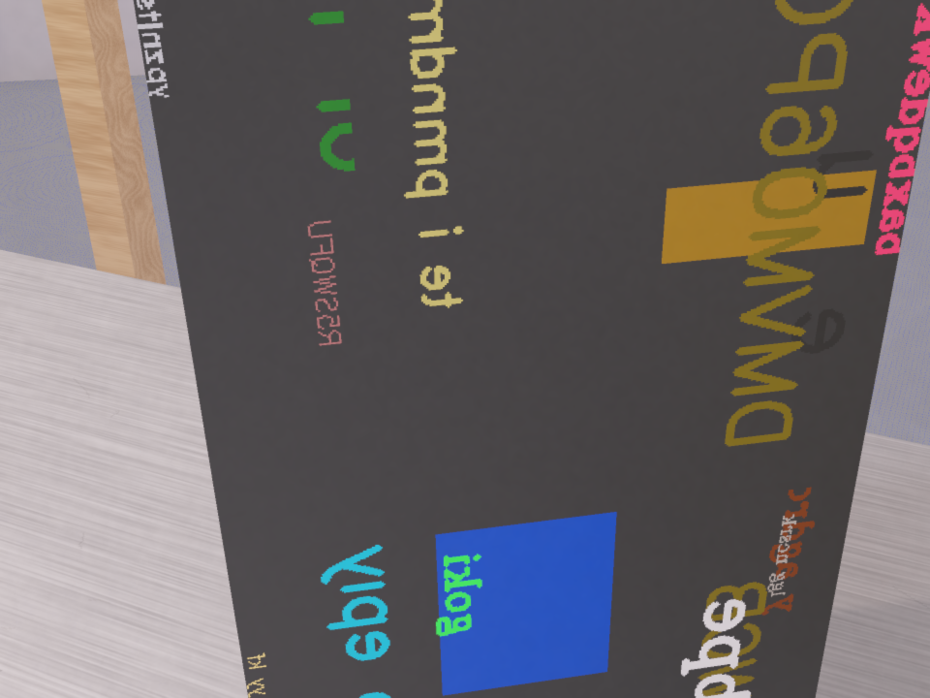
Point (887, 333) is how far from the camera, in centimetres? approx. 210.1 cm
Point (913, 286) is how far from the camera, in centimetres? approx. 224.9 cm
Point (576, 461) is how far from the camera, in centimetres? approx. 16.1 cm
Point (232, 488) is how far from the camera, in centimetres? approx. 15.4 cm
